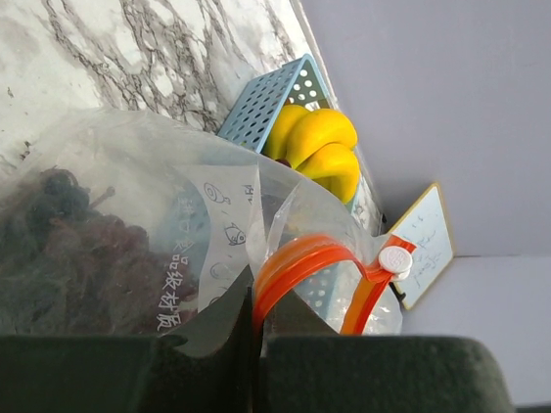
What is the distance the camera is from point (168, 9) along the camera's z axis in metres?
0.38

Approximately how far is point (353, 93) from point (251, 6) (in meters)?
0.31

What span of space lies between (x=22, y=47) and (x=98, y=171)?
93mm

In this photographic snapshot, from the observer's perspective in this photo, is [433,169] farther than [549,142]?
Yes

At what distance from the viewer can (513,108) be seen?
2.233ft

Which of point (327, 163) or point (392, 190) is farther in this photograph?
point (392, 190)

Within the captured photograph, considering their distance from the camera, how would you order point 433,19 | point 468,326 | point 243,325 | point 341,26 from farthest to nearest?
point 468,326
point 341,26
point 433,19
point 243,325

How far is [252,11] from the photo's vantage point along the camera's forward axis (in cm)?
51.6

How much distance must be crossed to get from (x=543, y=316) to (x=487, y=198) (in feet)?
0.99

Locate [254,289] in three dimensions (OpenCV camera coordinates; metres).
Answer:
(-0.006, 0.024, 0.110)

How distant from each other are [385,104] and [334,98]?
101 millimetres

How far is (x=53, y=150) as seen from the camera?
10.53 inches

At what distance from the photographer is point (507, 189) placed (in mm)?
818

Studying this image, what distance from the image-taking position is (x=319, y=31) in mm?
689

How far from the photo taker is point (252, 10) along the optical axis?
1.693 feet

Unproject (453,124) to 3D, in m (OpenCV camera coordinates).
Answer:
(0.346, -0.159, 0.742)

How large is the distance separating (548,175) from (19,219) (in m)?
0.89

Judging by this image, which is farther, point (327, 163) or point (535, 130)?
point (535, 130)

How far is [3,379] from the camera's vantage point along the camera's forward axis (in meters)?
0.03

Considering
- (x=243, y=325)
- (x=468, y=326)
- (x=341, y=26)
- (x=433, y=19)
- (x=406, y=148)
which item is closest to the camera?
(x=243, y=325)

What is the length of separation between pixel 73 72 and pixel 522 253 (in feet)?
3.44

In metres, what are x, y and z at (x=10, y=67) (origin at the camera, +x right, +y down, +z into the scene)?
(-0.172, -0.090, 0.253)

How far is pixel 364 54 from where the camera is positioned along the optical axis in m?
0.69
